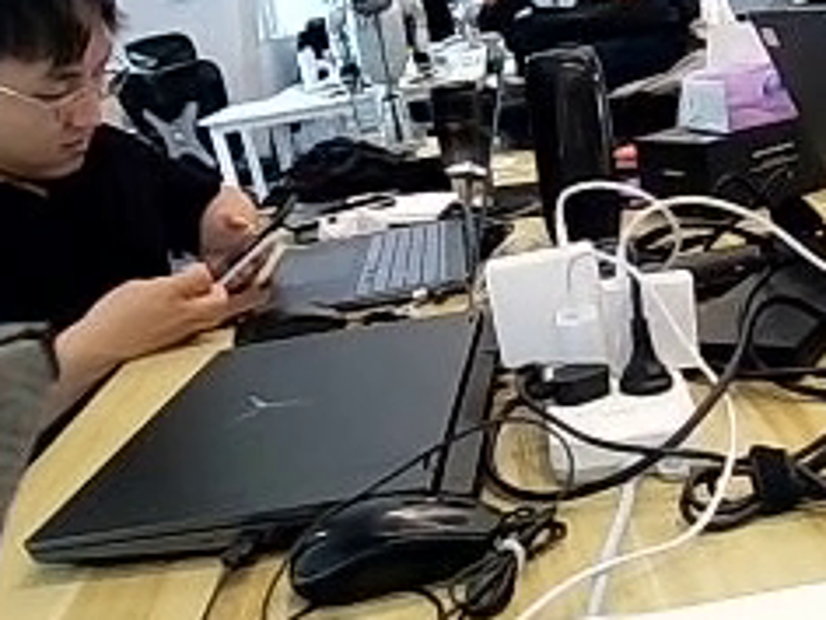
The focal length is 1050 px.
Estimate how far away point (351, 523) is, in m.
0.544
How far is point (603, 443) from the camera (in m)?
0.581
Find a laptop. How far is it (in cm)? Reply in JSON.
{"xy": [285, 429], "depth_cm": 71.5}
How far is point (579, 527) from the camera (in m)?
0.563
